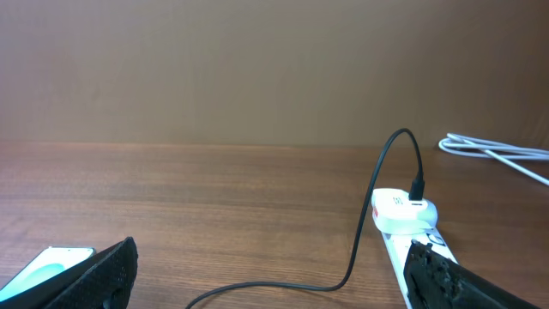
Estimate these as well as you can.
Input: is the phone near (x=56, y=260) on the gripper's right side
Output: no
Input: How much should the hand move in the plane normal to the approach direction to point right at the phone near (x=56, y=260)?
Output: left 10.3in; down 7.2in
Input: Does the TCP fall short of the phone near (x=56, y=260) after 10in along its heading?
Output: no
